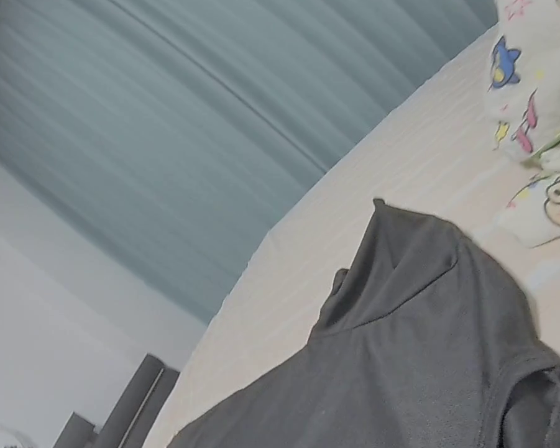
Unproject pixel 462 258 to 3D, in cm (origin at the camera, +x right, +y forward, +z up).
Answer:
(12.4, 19.9, -1.9)

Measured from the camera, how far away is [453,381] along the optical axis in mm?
138

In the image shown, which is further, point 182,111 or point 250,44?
point 182,111

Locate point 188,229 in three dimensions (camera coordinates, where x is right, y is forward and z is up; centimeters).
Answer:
(-61.2, 217.0, -2.4)

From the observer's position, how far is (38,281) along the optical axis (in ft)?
6.99

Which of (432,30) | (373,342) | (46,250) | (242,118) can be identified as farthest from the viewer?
(46,250)

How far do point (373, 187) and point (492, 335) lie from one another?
0.46 meters

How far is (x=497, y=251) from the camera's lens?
7.42 inches

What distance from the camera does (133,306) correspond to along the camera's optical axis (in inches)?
93.61

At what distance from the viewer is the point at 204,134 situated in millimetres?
1804

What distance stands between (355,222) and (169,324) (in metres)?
2.31

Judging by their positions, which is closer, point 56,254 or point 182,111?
point 182,111

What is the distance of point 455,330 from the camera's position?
16.5 centimetres

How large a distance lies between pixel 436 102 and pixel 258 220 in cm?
139.2

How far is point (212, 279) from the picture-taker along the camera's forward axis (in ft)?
7.68

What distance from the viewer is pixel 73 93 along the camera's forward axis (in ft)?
6.17

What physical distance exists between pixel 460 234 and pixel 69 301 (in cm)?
264.3

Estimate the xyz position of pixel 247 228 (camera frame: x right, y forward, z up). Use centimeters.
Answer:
(-19.8, 201.6, -2.4)

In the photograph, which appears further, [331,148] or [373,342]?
[331,148]

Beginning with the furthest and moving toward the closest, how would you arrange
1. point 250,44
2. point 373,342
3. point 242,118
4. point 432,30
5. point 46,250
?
point 46,250
point 242,118
point 250,44
point 432,30
point 373,342

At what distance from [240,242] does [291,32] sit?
4.009 feet

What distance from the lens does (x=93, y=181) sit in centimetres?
218.4

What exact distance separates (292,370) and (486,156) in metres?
0.30
